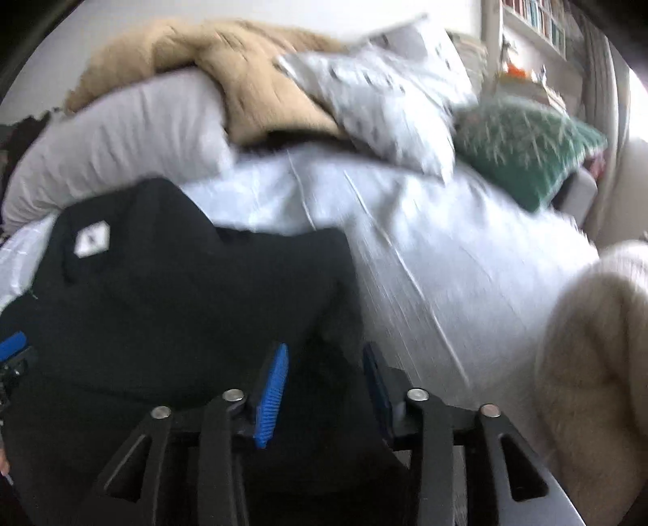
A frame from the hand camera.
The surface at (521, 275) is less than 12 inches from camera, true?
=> Yes
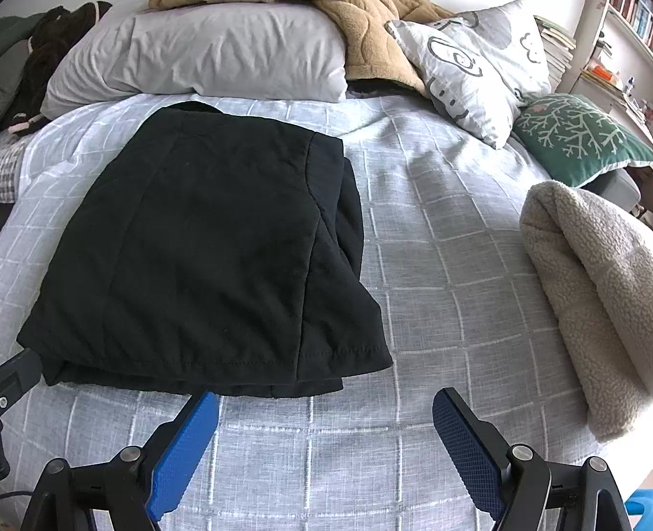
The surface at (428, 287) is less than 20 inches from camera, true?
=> Yes
